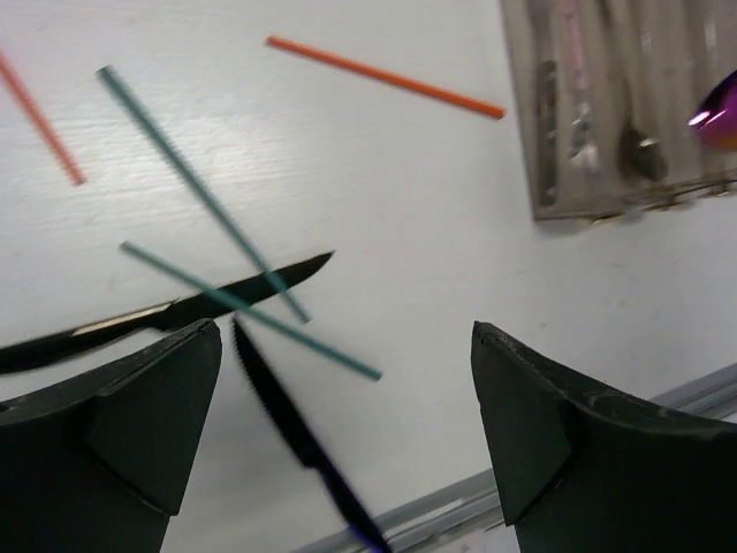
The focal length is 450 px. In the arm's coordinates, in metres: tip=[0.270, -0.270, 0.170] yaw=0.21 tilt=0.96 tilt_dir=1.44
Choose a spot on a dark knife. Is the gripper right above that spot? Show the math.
Dark knife: pixel (230, 294)
Spot straight below the gripper: (251, 306)
Offset right in the picture: about -0.014 m
Offset up in the picture: about 0.008 m
Picture right, in the arm's axes = (cos(yaw), sin(yaw)) = (cos(0.21), sin(0.21)) = (0.978, 0.208)
Picture up, in the arm's axes = (-sin(yaw), cos(yaw)) = (-0.208, 0.978)
Move = offset right * picture right + offset up * picture up = -0.014 * (0.978, 0.208) + 0.008 * (-0.208, 0.978) = (-0.015, 0.005) m
Goal = tip + move = (0.270, -0.270) + (-0.015, 0.005) = (0.255, -0.265) m
Length of the move = sqrt((-0.015)^2 + 0.005^2) = 0.016 m
Lined up (within 0.02 m)? 0.016 < 0.02, so yes
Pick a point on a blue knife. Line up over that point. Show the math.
Blue knife: pixel (288, 425)
Spot straight below the gripper: (251, 306)
Offset right in the picture: about 0.025 m
Offset up in the picture: about -0.081 m
Picture right, in the arm's axes = (cos(yaw), sin(yaw)) = (cos(0.21), sin(0.21)) = (0.978, 0.208)
Picture up, in the arm's axes = (-sin(yaw), cos(yaw)) = (-0.208, 0.978)
Move = offset right * picture right + offset up * picture up = 0.025 * (0.978, 0.208) + (-0.081) * (-0.208, 0.978) = (0.041, -0.074) m
Goal = tip + move = (0.270, -0.270) + (0.041, -0.074) = (0.311, -0.344) m
Length of the move = sqrt(0.041^2 + (-0.074)^2) = 0.085 m
Already lined up (within 0.02 m)? 0.085 >= 0.02, so no
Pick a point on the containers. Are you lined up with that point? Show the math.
Containers: pixel (541, 174)
Spot straight below the gripper: (251, 306)
Offset right in the picture: about 0.234 m
Offset up in the picture: about 0.104 m
Picture right, in the arm's axes = (cos(yaw), sin(yaw)) = (cos(0.21), sin(0.21)) = (0.978, 0.208)
Picture up, in the arm's axes = (-sin(yaw), cos(yaw)) = (-0.208, 0.978)
Move = offset right * picture right + offset up * picture up = 0.234 * (0.978, 0.208) + 0.104 * (-0.208, 0.978) = (0.207, 0.150) m
Goal = tip + move = (0.270, -0.270) + (0.207, 0.150) = (0.477, -0.120) m
Length of the move = sqrt(0.207^2 + 0.150^2) = 0.256 m
Lined up (within 0.02 m)? 0.256 >= 0.02, so no
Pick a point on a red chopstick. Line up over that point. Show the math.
Red chopstick: pixel (386, 77)
Spot straight below the gripper: (251, 306)
Offset right in the picture: about 0.091 m
Offset up in the picture: about 0.159 m
Picture right, in the arm's axes = (cos(yaw), sin(yaw)) = (cos(0.21), sin(0.21)) = (0.978, 0.208)
Picture up, in the arm's axes = (-sin(yaw), cos(yaw)) = (-0.208, 0.978)
Move = offset right * picture right + offset up * picture up = 0.091 * (0.978, 0.208) + 0.159 * (-0.208, 0.978) = (0.056, 0.174) m
Goal = tip + move = (0.270, -0.270) + (0.056, 0.174) = (0.326, -0.096) m
Length of the move = sqrt(0.056^2 + 0.174^2) = 0.183 m
Already lined up (within 0.02 m)? 0.183 >= 0.02, so no
